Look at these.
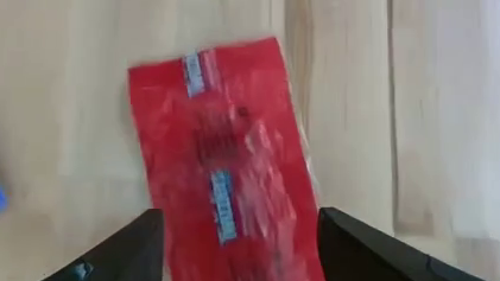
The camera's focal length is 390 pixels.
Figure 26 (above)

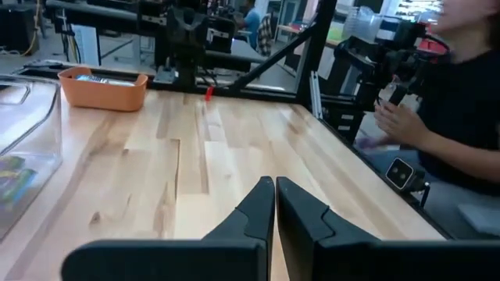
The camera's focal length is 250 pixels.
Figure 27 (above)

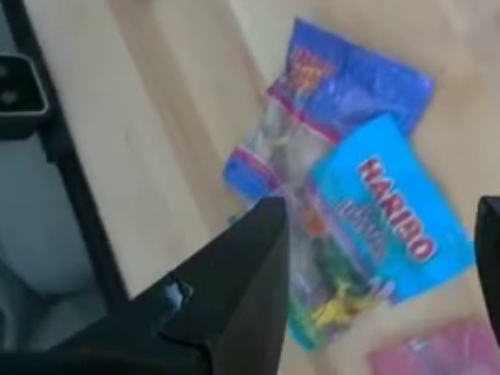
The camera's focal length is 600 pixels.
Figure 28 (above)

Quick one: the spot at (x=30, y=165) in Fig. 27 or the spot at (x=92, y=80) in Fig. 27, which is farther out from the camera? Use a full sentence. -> Given the spot at (x=92, y=80) in Fig. 27 and the spot at (x=30, y=165) in Fig. 27, the farther one from the lens is the spot at (x=92, y=80) in Fig. 27.
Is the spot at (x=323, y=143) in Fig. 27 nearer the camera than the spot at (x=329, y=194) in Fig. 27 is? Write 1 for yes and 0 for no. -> 0
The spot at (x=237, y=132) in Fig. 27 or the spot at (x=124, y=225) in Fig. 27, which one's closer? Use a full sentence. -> Between the spot at (x=124, y=225) in Fig. 27 and the spot at (x=237, y=132) in Fig. 27, the one closer to the camera is the spot at (x=124, y=225) in Fig. 27.
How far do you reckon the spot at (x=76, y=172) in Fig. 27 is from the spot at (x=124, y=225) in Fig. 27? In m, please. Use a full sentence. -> Between the spot at (x=76, y=172) in Fig. 27 and the spot at (x=124, y=225) in Fig. 27, the distance is 0.123 m.
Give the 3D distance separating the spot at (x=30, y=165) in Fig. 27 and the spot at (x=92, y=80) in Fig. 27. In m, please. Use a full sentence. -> In the real scene, the spot at (x=30, y=165) in Fig. 27 and the spot at (x=92, y=80) in Fig. 27 are separated by 0.219 m, point to point.
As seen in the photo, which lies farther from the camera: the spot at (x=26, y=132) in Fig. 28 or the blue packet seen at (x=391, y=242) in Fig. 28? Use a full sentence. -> Ranking the spot at (x=26, y=132) in Fig. 28 and the blue packet seen at (x=391, y=242) in Fig. 28 by depth, the farther comes out as the spot at (x=26, y=132) in Fig. 28.
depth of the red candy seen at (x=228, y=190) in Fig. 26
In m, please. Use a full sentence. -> From where the picture was taken, the red candy seen at (x=228, y=190) in Fig. 26 is about 0.144 m away.
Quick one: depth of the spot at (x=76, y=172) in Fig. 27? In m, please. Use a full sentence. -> Seen from the camera, the spot at (x=76, y=172) in Fig. 27 lies at a depth of 0.337 m.
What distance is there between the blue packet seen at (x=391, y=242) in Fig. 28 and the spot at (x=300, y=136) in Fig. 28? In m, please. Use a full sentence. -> Taking depth into account, the blue packet seen at (x=391, y=242) in Fig. 28 and the spot at (x=300, y=136) in Fig. 28 are 0.062 m apart.
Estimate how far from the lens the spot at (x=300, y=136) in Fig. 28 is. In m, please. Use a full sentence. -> The spot at (x=300, y=136) in Fig. 28 is at a depth of 0.270 m.
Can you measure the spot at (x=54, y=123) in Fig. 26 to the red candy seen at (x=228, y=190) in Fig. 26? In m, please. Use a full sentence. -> The real-world distance between the spot at (x=54, y=123) in Fig. 26 and the red candy seen at (x=228, y=190) in Fig. 26 is approximately 0.072 m.
